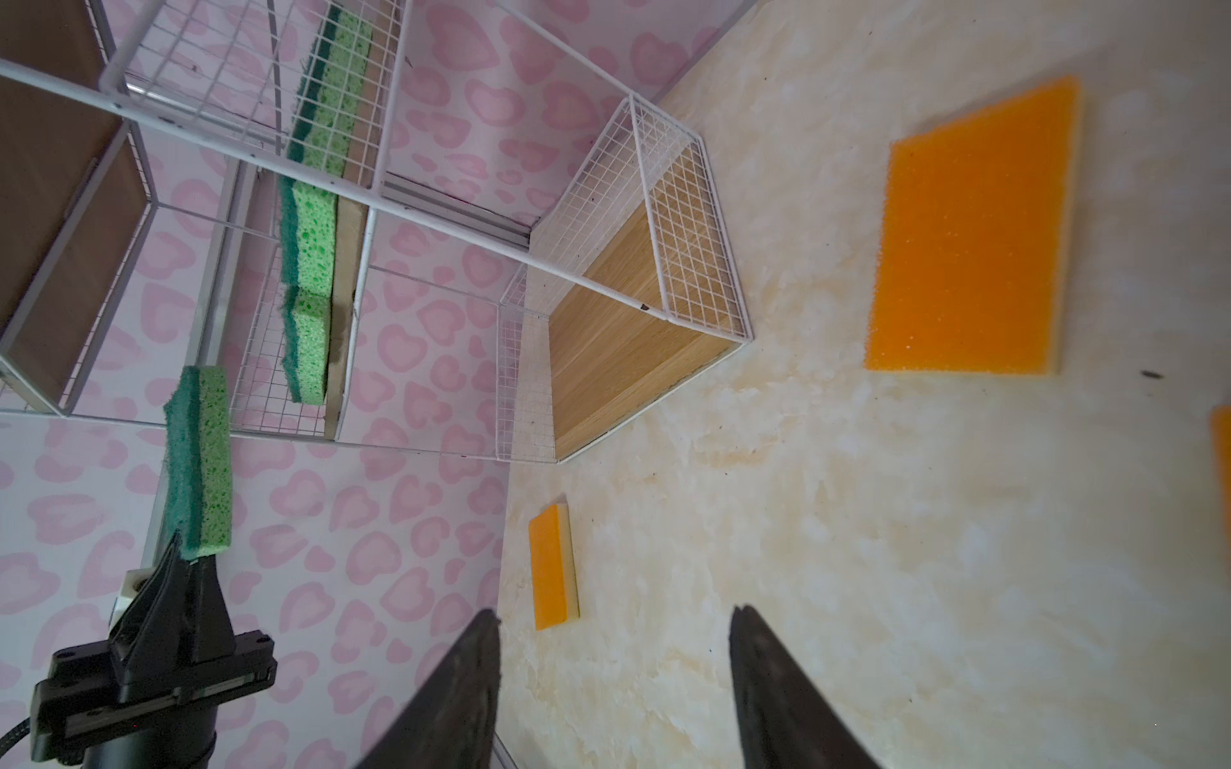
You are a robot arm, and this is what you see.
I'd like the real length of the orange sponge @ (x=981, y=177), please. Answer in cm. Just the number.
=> 11.3
